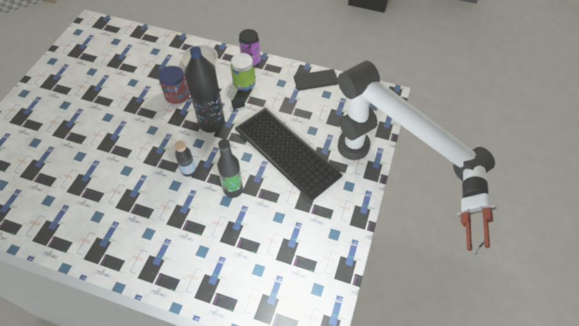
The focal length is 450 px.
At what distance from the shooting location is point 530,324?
2.041 metres

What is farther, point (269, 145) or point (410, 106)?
point (269, 145)

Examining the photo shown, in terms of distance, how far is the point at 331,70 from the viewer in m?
1.591

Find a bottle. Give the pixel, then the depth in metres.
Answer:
[204,92], 1.289 metres

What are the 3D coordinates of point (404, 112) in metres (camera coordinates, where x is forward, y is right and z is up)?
(1.199, 0.308, 0.134)

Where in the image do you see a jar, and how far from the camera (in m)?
(243, 71), 1.474 m

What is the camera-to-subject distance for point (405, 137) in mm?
2619

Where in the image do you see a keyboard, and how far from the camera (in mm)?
(289, 154), 1382 mm

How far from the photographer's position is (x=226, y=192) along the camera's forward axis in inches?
51.08

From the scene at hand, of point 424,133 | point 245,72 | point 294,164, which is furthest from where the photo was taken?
point 245,72

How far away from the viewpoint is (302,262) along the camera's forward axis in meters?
1.209

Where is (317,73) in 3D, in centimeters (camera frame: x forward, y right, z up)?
(158.2, 9.9, 31.5)

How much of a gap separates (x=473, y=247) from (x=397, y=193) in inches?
18.24

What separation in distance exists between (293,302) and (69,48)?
1.246m

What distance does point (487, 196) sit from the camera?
116.7cm

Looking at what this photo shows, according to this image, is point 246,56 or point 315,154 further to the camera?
point 246,56

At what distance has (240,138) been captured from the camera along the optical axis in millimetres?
1435

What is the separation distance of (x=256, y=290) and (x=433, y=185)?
155.4 centimetres

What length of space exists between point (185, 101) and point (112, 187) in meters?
0.378

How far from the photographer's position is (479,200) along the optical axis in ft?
3.831
